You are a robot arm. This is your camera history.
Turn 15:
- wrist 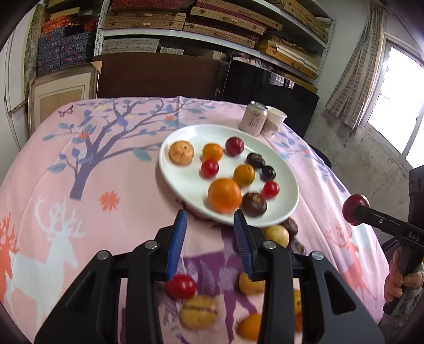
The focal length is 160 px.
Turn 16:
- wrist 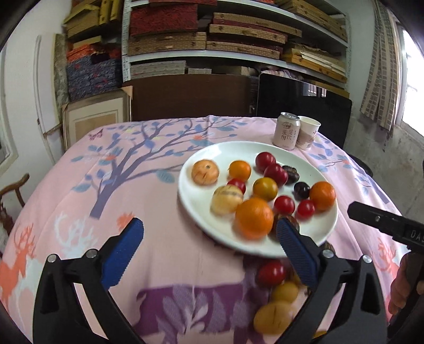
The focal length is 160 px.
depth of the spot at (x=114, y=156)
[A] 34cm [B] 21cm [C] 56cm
A
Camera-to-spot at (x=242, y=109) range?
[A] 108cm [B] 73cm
A
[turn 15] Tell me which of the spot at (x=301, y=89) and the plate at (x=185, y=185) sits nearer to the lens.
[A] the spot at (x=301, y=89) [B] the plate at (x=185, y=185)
B
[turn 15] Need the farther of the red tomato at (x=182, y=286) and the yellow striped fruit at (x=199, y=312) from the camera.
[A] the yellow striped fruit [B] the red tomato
B
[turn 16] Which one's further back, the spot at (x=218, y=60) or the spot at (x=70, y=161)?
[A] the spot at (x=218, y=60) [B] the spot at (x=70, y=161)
A
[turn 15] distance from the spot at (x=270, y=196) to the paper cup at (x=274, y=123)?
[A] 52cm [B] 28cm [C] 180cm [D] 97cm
B
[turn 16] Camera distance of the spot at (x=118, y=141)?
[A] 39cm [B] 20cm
A
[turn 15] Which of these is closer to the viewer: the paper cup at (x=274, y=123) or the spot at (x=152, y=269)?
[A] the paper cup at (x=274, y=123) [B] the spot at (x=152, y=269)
B
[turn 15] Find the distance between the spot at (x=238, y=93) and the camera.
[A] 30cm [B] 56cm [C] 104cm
C
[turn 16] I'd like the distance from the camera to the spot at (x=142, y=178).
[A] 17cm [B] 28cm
B
